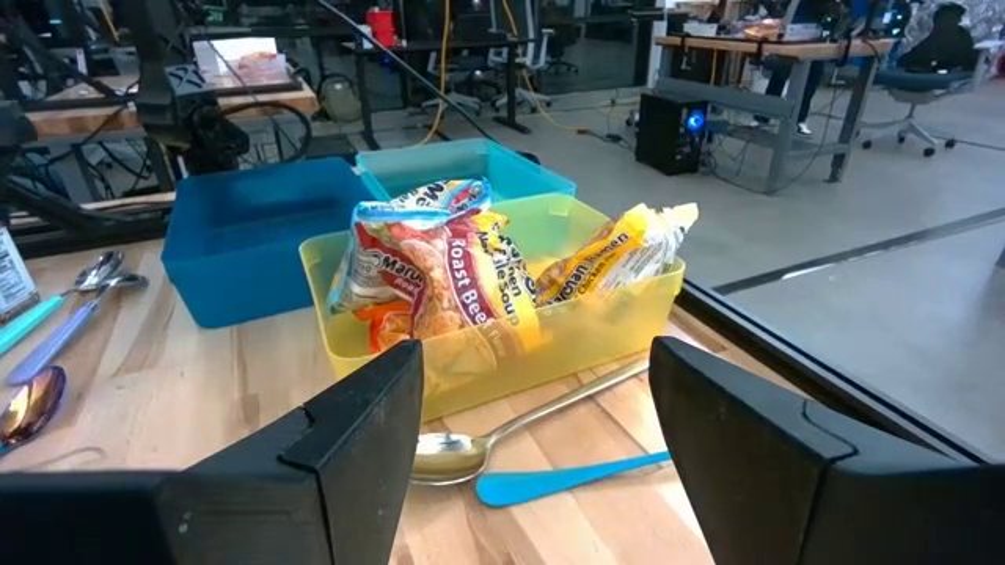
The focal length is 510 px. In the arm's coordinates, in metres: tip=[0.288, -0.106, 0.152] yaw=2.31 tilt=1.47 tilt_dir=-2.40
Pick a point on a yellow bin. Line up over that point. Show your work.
Yellow bin: at (602, 327)
Going straight down, the gripper lands: below the picture
Gap right in the picture ≈ 0.053 m
Gap up in the picture ≈ 0.206 m
Picture right, in the arm's axes = (cos(yaw), sin(yaw)) = (cos(2.31), sin(2.31)) = (-0.674, 0.739)
Picture up, in the arm's axes = (-sin(yaw), cos(yaw)) = (-0.739, -0.674)
Move = gap right × picture right + gap up × picture up = 0.053 × (-0.674, 0.739) + 0.206 × (-0.739, -0.674) = (-0.188, -0.100) m
Goal = tip + move = (0.288, -0.106) + (-0.188, -0.100) = (0.100, -0.206) m
Length of the move = √((-0.188)² + (-0.100)²) = 0.213 m
Already lined up (within 0.02 m)? 0.213 ≥ 0.02, so no
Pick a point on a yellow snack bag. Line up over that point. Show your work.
Yellow snack bag: at (630, 251)
Going straight down, the gripper lands: below the picture
Gap right in the picture ≈ 0.070 m
Gap up in the picture ≈ 0.213 m
Picture right, in the arm's axes = (cos(yaw), sin(yaw)) = (cos(2.31), sin(2.31)) = (-0.674, 0.739)
Picture up, in the arm's axes = (-sin(yaw), cos(yaw)) = (-0.739, -0.674)
Move = gap right × picture right + gap up × picture up = 0.070 × (-0.674, 0.739) + 0.213 × (-0.739, -0.674) = (-0.205, -0.092) m
Goal = tip + move = (0.288, -0.106) + (-0.205, -0.092) = (0.083, -0.198) m
Length of the move = √((-0.205)² + (-0.092)²) = 0.225 m
Already lined up (within 0.02 m)? 0.225 ≥ 0.02, so no
